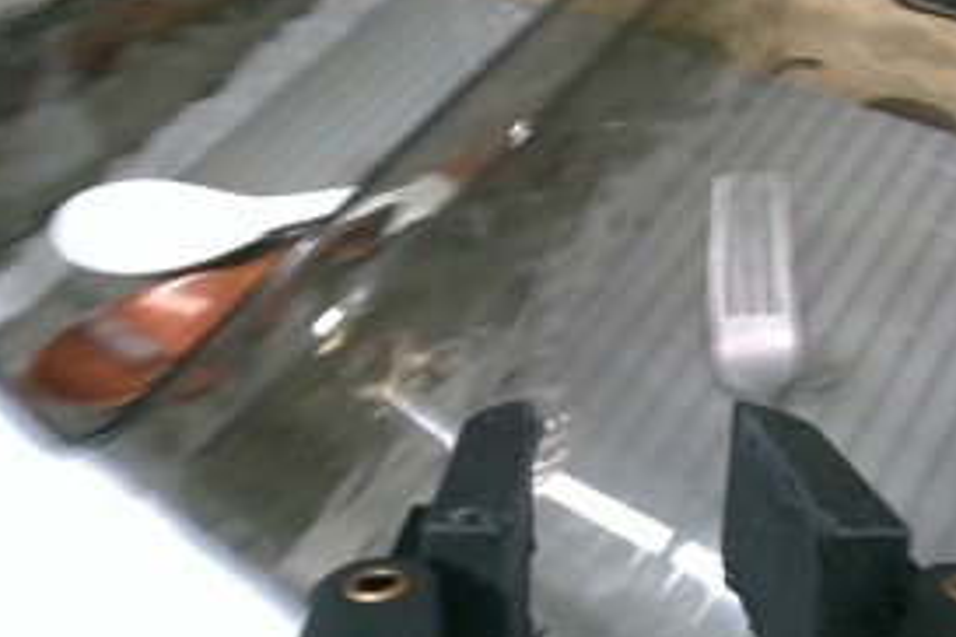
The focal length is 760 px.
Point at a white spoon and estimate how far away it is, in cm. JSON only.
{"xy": [141, 225], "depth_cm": 25.9}
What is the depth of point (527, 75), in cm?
19.1
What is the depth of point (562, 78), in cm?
20.0
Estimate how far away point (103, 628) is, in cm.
20.3
